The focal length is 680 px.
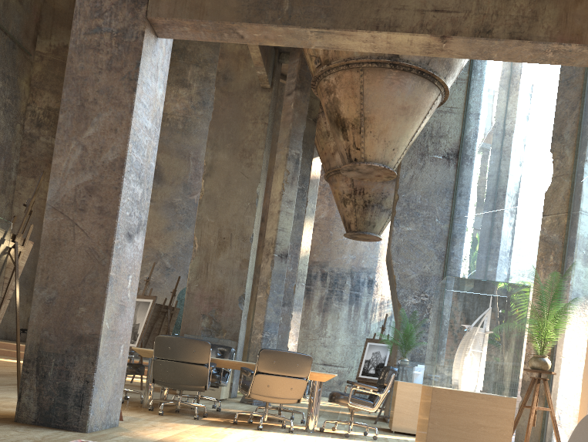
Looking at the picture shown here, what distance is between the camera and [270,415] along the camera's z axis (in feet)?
24.0

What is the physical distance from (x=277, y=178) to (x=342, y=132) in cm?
207

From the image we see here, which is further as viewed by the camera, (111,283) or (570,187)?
(570,187)

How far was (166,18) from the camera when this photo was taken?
5673 millimetres

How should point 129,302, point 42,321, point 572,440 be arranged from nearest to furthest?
point 572,440 < point 42,321 < point 129,302

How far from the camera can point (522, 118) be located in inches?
1151

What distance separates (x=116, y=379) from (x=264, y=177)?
781 cm

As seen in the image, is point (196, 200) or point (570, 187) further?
point (196, 200)

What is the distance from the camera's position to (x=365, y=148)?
32.3 feet

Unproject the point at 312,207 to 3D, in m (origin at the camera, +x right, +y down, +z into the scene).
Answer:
(0.43, -0.31, 16.46)

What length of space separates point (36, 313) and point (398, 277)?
7316 millimetres

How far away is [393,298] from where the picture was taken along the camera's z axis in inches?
482

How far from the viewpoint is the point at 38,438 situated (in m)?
4.44

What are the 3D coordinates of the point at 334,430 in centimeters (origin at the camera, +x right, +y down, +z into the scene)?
(52, 257, 813)

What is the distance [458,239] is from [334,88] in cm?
1647

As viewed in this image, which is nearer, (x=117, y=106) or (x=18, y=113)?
(x=117, y=106)

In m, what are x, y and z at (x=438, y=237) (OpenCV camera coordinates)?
(2.40, 0.30, 11.59)

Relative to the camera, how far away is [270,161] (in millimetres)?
20713

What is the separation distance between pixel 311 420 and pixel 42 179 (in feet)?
12.9

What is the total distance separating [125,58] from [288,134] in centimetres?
629

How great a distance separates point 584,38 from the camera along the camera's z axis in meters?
5.33

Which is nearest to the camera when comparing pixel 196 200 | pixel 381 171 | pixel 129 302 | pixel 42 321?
pixel 42 321

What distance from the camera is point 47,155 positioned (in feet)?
68.3
